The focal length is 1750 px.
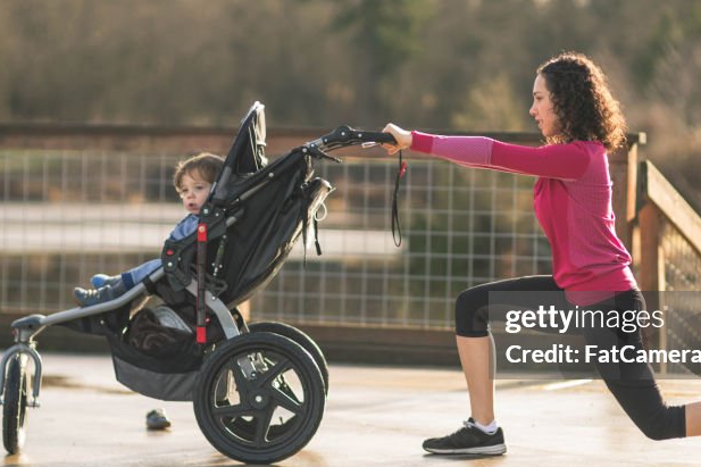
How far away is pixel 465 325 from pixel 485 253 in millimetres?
4847

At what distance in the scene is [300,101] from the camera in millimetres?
77143

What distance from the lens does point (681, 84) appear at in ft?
152

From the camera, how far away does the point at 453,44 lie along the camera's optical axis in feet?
256

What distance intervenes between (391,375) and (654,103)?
115 ft

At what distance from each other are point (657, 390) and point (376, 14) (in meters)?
68.0

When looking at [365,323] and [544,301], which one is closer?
[544,301]

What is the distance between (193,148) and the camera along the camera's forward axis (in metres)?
11.4

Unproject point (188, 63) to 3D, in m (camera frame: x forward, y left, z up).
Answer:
(70.44, 6.54, 6.86)

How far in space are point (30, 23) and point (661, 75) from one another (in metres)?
25.9

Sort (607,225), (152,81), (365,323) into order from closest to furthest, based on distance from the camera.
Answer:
1. (607,225)
2. (365,323)
3. (152,81)

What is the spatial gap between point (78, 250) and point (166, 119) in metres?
50.0

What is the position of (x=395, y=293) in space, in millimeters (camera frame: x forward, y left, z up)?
(15311, -398, -527)

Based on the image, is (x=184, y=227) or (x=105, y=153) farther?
(x=105, y=153)

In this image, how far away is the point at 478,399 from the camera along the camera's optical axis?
7400 mm

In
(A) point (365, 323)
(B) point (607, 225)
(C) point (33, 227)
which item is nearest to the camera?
(B) point (607, 225)

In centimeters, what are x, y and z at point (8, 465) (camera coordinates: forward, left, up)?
(721, 140, -95)

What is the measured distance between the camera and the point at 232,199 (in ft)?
23.9

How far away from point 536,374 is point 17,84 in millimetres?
54446

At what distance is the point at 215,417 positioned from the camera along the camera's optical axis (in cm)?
722

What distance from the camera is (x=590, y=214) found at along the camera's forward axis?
7.05 metres

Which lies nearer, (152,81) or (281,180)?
(281,180)

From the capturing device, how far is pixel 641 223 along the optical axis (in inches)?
405
